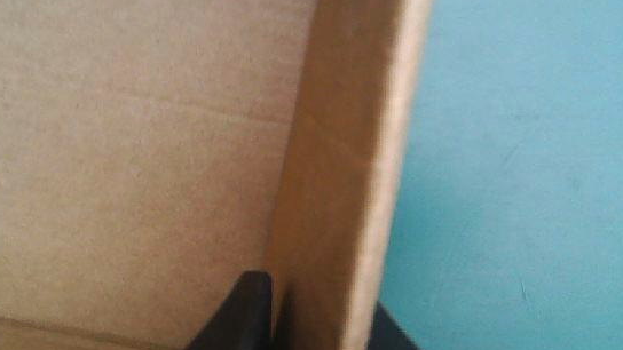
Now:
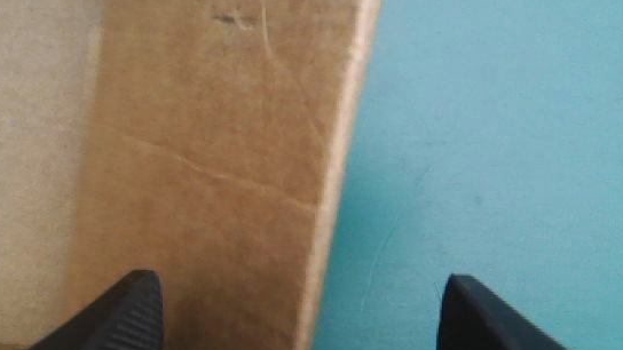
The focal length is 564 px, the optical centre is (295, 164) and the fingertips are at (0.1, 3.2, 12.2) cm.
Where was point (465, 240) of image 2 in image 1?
[558, 230]
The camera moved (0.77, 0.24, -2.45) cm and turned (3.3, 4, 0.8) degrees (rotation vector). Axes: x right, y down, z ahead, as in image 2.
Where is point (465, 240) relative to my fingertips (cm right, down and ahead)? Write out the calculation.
In image 1: (558, 230)
Lens distortion: small
Without the rotation = (558, 230) rotated by (-3.3, -4, -0.8) degrees = (514, 257)
Shift in x = 514 − 465 = 49 px
Pixels from centre = 514 − 295 = 219 px
Depth = (focal length × move right − pixels from centre × move ahead) / shift = (564 × 0.77 − 219 × (-2.45)) / 49 = (434.28 − (-536.55)) / 49 = 970.83 / 49 = 19.8 cm
Right of the camera = (x − centre x) × depth / focal length = (465 − 295) × 19.8 / 564 = 6.0 cm
Down from the camera = (y − centre y) × depth / focal length = (240 − 164) × 19.8 / 564 = 2.7 cm
From the fingertips = (right, down, depth) − fingertips = (6.0, 2.7, 19.8) − (0.1, 3.2, 12.2) = (5.9, -0.5, 7.6) cm
Would the fingertips close on that exact spot? no
